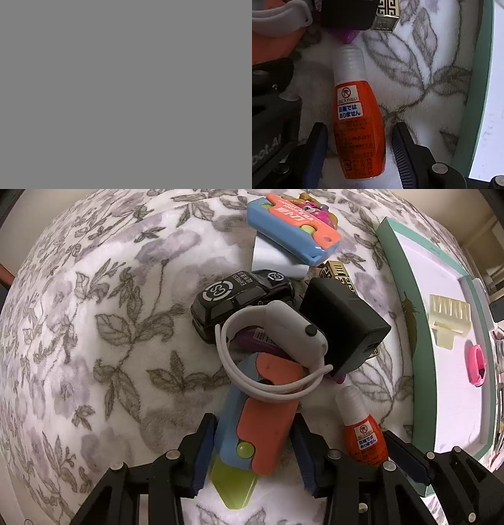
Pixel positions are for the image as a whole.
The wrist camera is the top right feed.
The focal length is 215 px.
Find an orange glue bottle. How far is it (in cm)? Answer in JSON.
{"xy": [357, 123], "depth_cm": 10.7}
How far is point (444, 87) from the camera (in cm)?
12.8
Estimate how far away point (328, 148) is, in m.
0.123
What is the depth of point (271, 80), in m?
0.084
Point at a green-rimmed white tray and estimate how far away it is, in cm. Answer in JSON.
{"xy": [476, 70], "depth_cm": 11.9}
